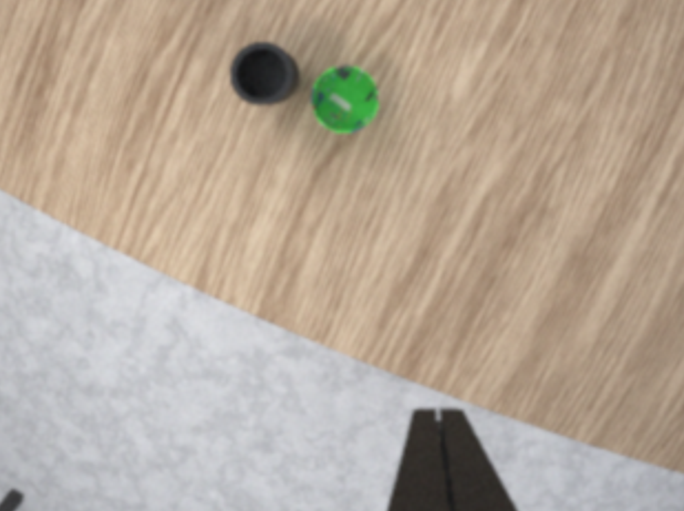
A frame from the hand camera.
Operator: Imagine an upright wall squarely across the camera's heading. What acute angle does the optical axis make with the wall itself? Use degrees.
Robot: 15°
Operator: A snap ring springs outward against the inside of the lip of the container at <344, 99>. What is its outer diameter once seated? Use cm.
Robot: 5cm
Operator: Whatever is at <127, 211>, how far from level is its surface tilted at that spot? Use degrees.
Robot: 0°
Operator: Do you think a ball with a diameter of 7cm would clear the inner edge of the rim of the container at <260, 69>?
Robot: Nope
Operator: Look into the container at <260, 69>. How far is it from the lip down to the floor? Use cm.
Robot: 5cm
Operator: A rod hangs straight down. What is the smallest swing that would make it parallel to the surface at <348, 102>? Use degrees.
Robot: 90°
